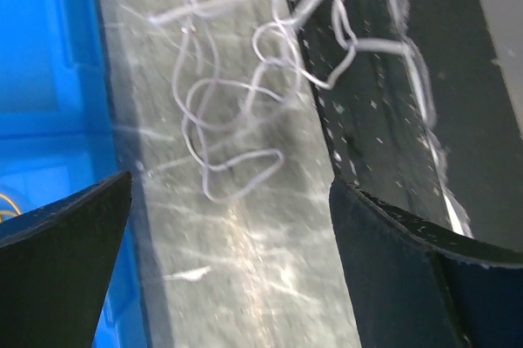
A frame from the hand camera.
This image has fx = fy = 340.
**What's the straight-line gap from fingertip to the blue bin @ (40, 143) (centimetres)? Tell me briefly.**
Around 10.5 centimeters to the blue bin.

